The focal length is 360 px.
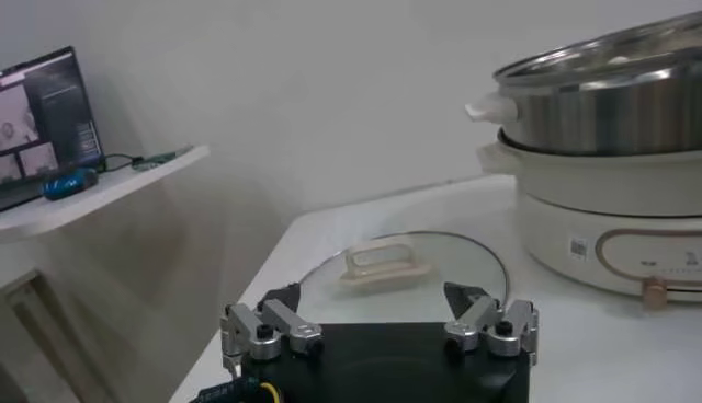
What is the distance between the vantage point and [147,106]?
2.615ft

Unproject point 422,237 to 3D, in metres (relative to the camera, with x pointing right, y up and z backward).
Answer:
(0.107, -0.050, -0.566)

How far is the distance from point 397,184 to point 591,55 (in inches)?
15.92

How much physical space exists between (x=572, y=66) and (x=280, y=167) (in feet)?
1.859

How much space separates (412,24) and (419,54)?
0.171 ft

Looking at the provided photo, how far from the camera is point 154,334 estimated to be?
1058 mm

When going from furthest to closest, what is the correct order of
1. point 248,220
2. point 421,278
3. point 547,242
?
point 248,220 > point 421,278 > point 547,242

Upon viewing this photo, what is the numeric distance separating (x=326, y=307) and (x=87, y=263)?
883 millimetres

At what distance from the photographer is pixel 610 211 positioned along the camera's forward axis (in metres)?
0.320

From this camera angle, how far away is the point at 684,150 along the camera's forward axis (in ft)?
0.868

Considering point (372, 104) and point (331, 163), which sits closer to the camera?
point (372, 104)

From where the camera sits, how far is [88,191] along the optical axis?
50.4 cm

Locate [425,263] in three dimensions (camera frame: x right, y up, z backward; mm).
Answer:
(87, -72, -444)

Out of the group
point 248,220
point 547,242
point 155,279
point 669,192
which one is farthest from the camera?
point 155,279

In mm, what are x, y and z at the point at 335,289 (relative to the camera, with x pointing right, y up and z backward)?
(-27, -116, -495)

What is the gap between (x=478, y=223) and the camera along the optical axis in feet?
1.842

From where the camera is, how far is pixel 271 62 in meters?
0.719

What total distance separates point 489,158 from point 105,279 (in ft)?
3.508

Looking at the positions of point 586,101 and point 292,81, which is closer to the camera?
point 586,101

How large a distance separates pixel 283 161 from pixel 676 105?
2.173 ft

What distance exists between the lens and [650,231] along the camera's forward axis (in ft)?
0.992

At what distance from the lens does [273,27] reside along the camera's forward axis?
2.273 ft

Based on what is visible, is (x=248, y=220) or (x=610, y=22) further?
(x=248, y=220)
